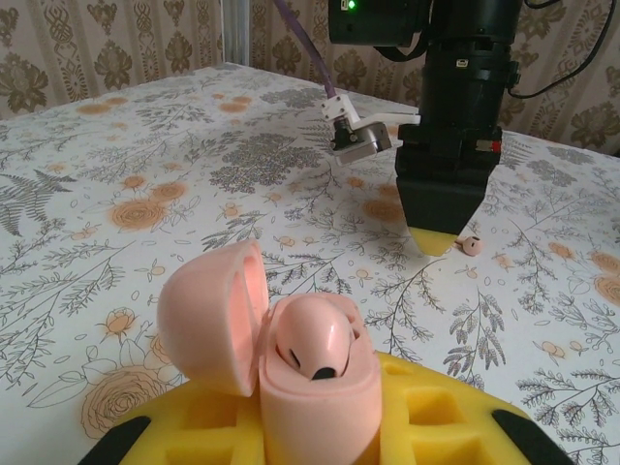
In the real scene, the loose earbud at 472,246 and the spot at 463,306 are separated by 0.067 m, point to point.
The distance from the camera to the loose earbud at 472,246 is 0.315 m.
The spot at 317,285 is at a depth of 0.272 m.
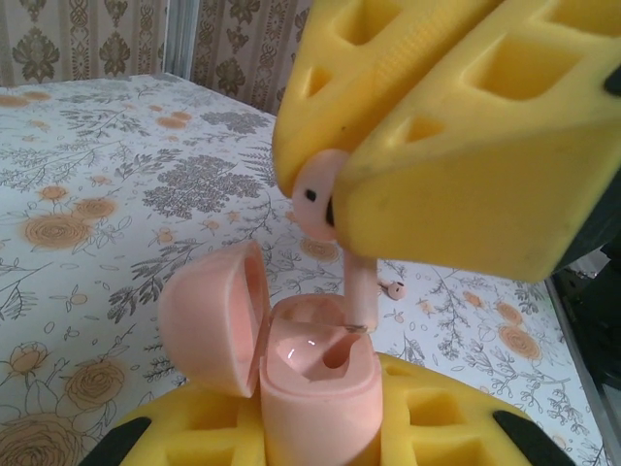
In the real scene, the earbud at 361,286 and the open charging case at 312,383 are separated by 0.019 m, point to point.
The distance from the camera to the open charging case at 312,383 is 0.056 m.
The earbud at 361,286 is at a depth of 0.068 m.
